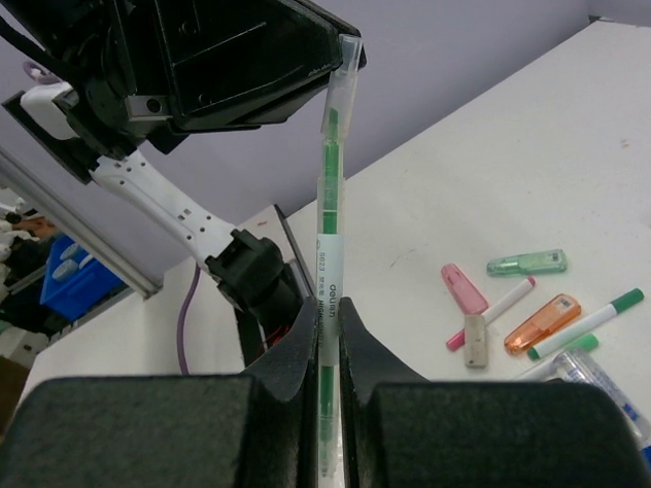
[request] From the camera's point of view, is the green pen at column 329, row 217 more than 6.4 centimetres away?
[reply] yes
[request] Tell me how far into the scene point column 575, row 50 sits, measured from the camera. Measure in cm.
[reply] about 71.9 centimetres
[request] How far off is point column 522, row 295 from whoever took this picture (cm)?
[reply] about 44.5 centimetres
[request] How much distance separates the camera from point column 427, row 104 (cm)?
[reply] about 80.1 centimetres
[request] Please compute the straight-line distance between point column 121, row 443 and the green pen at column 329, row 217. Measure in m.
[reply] about 0.121 metres
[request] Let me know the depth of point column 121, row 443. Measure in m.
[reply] about 0.031 metres
